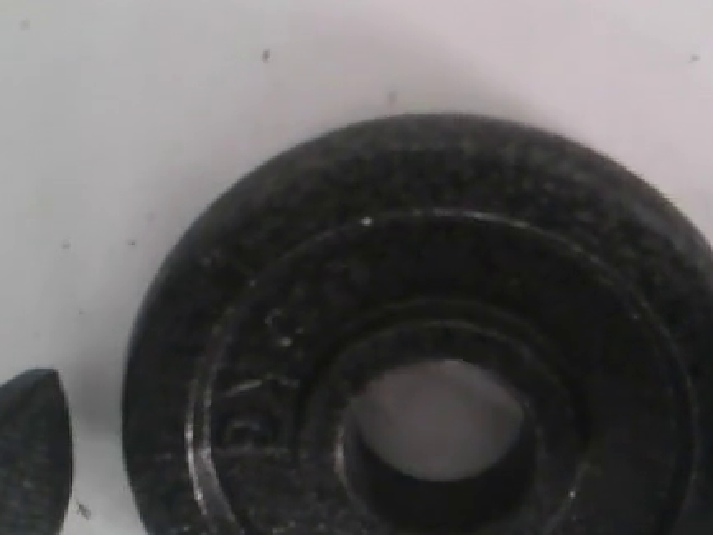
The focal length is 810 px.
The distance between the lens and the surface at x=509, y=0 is 106 millimeters.
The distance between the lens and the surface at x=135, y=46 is 113 millimeters.
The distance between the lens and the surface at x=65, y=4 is 112 millimeters.
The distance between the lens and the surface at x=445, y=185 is 101 millimeters.
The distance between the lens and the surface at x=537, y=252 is 104 millimeters.
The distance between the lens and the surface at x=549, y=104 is 109 millimeters.
